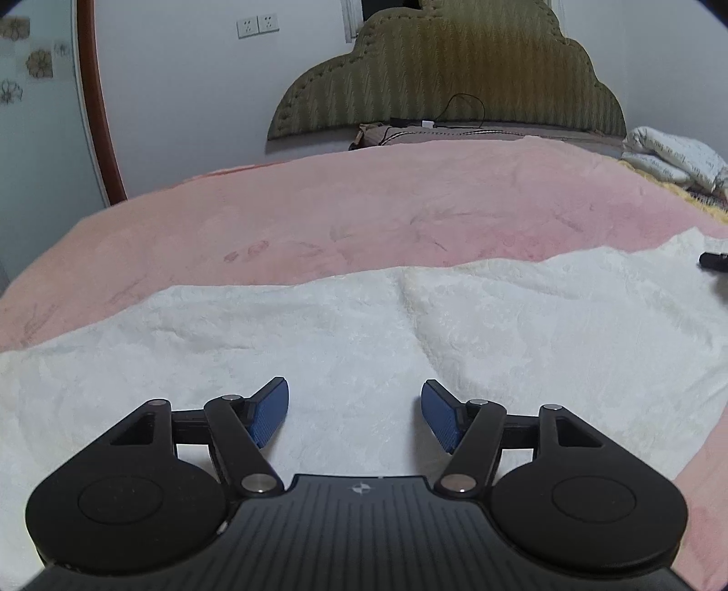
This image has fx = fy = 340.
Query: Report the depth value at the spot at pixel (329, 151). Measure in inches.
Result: I'd estimate 52.4 in.
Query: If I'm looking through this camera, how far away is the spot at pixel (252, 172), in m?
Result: Looks like 0.573 m.
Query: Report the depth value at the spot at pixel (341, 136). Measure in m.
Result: Depth: 1.306 m.
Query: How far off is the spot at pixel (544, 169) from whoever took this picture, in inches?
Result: Its depth is about 19.5 in.
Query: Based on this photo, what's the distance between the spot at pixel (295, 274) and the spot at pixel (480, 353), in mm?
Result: ~163 mm
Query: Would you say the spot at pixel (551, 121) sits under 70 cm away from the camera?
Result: No.
